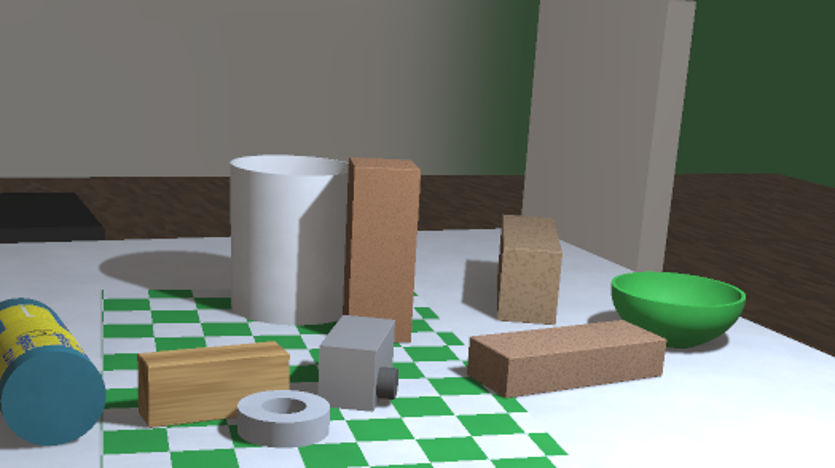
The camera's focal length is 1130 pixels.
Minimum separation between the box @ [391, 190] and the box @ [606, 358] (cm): 9.5 centimeters
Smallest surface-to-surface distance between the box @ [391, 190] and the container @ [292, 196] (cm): 1.1 centimeters
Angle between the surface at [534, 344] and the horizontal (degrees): 0°
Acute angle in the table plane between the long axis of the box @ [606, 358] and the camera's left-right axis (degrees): 28°
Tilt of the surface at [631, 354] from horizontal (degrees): 90°
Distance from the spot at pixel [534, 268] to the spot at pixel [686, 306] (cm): 16.2 centimeters
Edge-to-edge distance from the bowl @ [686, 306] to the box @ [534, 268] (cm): 5.1 centimeters
